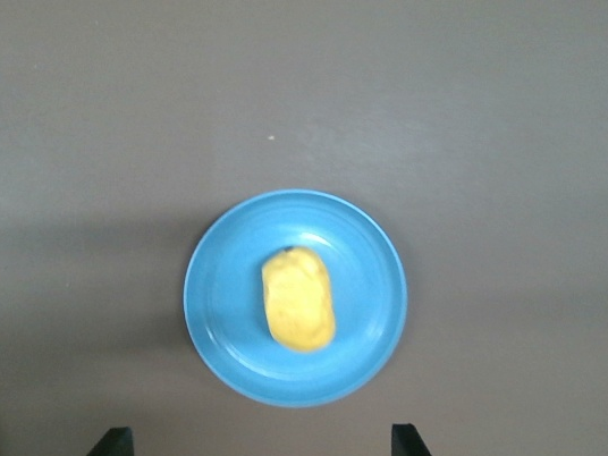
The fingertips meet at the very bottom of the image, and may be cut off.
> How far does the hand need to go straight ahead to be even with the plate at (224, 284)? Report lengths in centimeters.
24.1 centimeters
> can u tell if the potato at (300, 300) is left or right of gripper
right
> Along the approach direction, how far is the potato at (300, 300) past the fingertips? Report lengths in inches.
7.9 inches
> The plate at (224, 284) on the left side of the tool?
yes
